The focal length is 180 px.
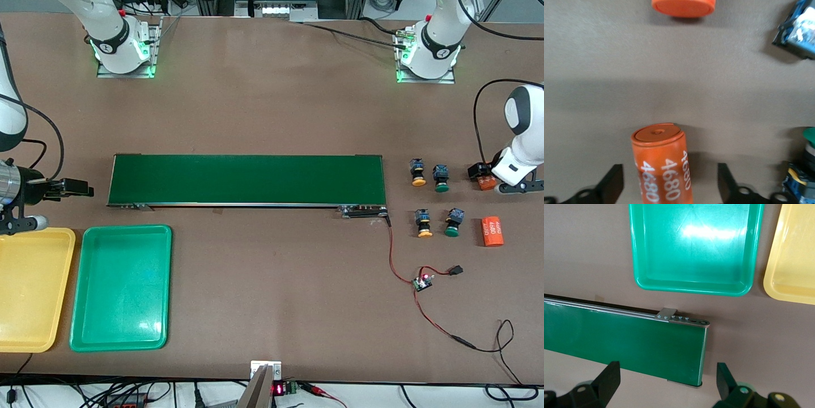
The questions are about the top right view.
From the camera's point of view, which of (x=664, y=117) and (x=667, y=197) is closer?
(x=667, y=197)

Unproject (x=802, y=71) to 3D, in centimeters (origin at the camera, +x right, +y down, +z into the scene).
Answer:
(10.7, -2.6, 15.2)

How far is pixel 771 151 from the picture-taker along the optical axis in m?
0.17

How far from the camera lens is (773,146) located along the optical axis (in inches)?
6.62

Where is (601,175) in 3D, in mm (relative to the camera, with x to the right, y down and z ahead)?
(-82, 77, 188)

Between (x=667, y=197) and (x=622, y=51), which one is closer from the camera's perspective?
(x=667, y=197)

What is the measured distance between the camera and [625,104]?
0.17 meters

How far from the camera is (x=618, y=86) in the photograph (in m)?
0.17

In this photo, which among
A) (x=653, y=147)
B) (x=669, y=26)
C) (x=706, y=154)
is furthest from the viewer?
(x=706, y=154)

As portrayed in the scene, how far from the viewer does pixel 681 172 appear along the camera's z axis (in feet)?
0.46

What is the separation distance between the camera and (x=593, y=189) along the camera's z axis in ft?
0.38

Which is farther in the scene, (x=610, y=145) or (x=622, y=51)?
(x=610, y=145)

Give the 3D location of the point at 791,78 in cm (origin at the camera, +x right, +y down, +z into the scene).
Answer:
(9.9, -2.0, 15.4)

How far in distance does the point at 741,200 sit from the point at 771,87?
0.10 meters

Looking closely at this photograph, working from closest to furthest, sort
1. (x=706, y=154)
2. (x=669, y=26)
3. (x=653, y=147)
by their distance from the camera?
(x=653, y=147) → (x=669, y=26) → (x=706, y=154)

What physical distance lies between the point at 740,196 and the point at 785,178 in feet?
0.33

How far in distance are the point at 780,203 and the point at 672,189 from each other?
0.08m

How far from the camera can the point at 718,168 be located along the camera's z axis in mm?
143

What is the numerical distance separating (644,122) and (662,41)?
77 mm

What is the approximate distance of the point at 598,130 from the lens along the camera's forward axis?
0.18 metres

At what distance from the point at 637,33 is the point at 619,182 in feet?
0.42

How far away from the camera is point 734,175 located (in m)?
0.18

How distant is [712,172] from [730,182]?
0.06 metres
